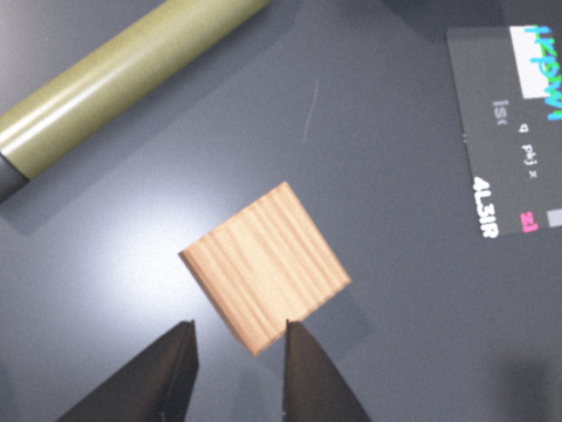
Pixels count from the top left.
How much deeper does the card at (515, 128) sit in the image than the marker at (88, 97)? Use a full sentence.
The difference in camera distance, the card at (515, 128) minus the marker at (88, 97), is 0.057 m.
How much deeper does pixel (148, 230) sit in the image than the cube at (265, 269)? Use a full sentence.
The difference in camera distance, pixel (148, 230) minus the cube at (265, 269), is 0.027 m.
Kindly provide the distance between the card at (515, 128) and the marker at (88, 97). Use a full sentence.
distance from the card at (515, 128) to the marker at (88, 97) is roughly 0.162 m
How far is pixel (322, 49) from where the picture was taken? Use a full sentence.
In camera coordinates, pixel (322, 49) has a depth of 0.179 m.
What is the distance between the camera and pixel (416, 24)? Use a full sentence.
The camera is separated from pixel (416, 24) by 0.191 m.
